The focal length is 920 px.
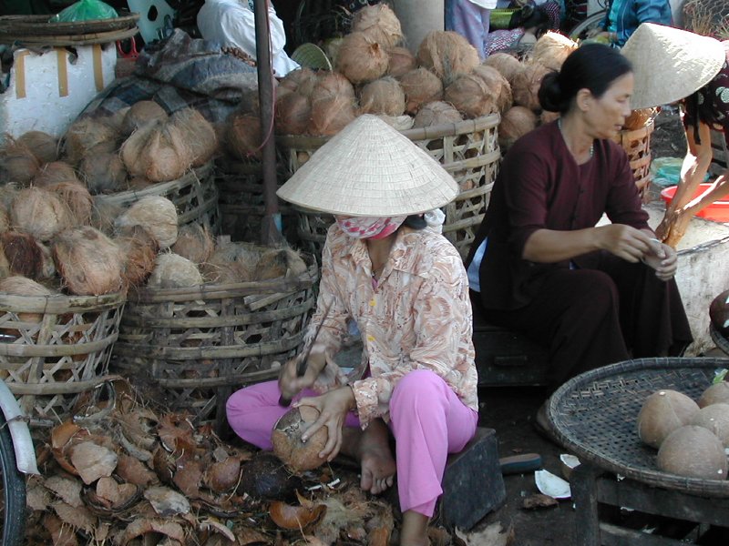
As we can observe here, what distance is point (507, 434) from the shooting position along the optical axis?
3523 millimetres

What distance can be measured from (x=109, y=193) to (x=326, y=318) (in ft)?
4.24

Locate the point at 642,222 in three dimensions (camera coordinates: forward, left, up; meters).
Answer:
(3.50, -1.06, 0.19)

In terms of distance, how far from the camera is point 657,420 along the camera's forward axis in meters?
2.25

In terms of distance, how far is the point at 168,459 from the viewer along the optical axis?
2775mm

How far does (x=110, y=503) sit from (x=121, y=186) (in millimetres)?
1532

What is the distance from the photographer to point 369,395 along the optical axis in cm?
258

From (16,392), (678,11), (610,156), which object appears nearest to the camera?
(16,392)

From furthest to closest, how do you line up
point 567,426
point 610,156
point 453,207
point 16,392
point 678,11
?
point 678,11 > point 453,207 > point 610,156 > point 16,392 > point 567,426

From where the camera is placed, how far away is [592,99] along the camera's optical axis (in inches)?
125

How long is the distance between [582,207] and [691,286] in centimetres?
70

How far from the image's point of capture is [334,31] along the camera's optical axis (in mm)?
7020

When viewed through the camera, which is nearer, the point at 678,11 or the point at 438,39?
the point at 438,39

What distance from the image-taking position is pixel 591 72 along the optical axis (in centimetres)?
313

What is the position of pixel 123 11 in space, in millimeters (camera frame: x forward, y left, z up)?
(6023, 1582, 1720)

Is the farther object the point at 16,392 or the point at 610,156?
the point at 610,156

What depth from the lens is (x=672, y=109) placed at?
8602 millimetres

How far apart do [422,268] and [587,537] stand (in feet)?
2.78

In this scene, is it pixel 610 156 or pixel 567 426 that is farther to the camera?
pixel 610 156

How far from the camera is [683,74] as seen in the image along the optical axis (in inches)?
142

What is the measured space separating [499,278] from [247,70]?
1.93 meters

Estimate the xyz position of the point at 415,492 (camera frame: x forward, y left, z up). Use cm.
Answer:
(246, -14, -59)

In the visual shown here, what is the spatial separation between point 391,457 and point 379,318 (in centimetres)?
41
